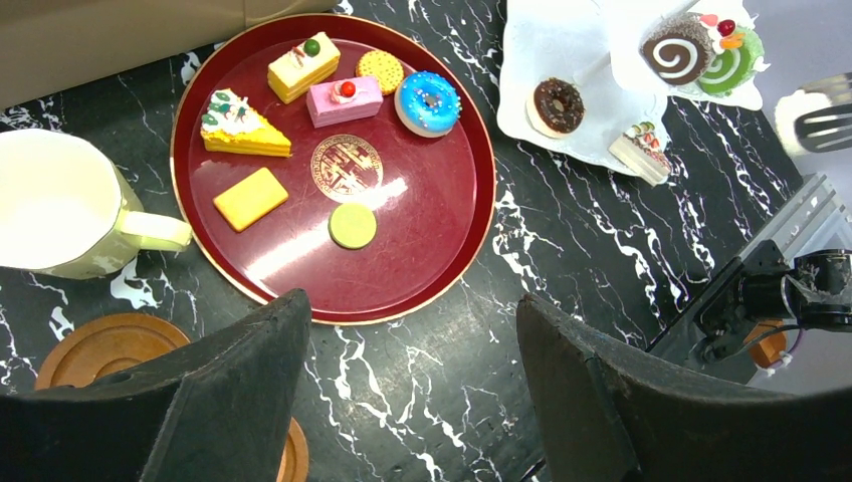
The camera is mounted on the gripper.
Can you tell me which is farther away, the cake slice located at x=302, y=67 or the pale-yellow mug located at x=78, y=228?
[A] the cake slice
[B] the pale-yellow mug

A

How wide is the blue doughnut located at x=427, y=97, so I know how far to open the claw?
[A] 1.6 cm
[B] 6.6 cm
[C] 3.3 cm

B

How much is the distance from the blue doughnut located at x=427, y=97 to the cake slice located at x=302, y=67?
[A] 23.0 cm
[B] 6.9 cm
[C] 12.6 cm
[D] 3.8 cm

C

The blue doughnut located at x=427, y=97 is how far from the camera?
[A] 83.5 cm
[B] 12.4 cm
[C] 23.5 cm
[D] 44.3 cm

D

